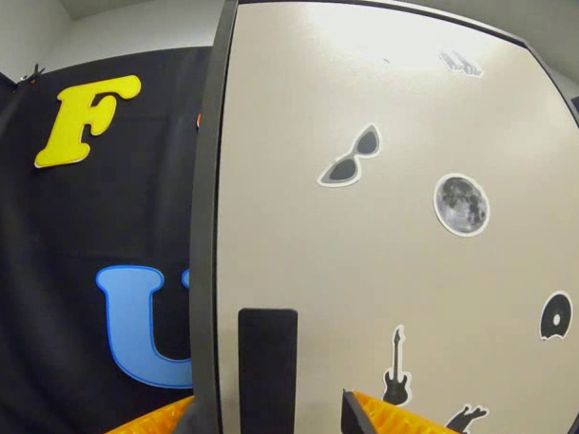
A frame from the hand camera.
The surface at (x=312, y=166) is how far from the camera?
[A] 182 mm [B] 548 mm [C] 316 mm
A
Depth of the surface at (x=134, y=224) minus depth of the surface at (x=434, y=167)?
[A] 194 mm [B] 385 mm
B
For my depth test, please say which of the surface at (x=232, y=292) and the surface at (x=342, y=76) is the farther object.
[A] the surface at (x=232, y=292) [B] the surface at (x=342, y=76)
B
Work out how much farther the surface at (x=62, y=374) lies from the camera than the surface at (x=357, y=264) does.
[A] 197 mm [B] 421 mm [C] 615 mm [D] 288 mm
D
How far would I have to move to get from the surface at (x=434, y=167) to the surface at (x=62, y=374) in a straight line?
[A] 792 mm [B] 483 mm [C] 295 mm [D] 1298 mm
A
